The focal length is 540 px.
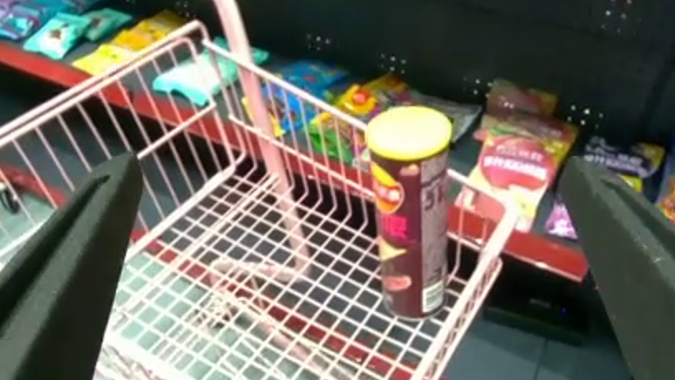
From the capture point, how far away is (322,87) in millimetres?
1011

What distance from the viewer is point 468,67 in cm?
97.5

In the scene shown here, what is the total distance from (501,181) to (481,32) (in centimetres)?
28.1

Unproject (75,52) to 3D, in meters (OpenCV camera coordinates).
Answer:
(-0.561, -0.295, 1.139)

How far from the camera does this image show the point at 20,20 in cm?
122.3

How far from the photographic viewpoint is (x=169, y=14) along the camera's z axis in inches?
47.07

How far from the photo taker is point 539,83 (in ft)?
3.072

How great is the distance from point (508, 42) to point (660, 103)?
0.254 meters

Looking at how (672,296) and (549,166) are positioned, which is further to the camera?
(549,166)

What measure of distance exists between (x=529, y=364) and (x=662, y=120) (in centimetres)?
50.7

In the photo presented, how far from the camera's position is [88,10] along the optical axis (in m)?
1.247

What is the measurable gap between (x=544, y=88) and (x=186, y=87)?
0.628 m

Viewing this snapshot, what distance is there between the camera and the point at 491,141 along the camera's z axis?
85.4 cm

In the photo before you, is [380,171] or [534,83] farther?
[534,83]

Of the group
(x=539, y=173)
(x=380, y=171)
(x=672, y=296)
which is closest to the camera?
(x=672, y=296)

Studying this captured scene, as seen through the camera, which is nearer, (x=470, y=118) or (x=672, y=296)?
(x=672, y=296)

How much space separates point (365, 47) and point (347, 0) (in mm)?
93

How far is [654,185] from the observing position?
82.1 centimetres

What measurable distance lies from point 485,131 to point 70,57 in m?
0.865

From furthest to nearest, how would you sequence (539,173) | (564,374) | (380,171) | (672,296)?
1. (564,374)
2. (539,173)
3. (380,171)
4. (672,296)

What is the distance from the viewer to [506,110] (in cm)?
97.1

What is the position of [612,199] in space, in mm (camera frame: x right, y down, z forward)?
(54, 2, 108)

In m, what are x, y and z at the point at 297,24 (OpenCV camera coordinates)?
(-0.077, -0.330, 1.079)
